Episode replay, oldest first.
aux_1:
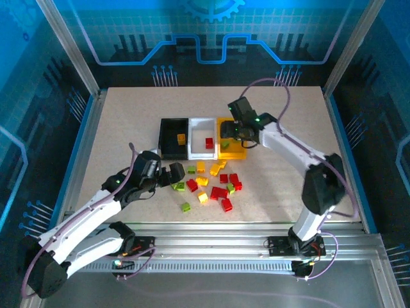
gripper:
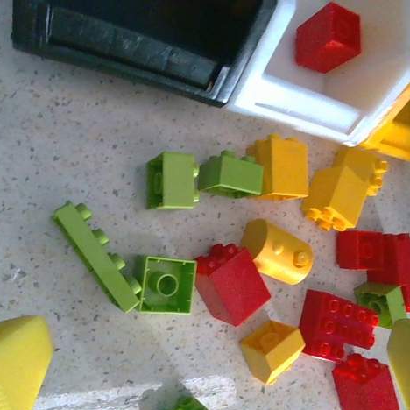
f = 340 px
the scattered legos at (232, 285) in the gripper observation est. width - 41 millimeters
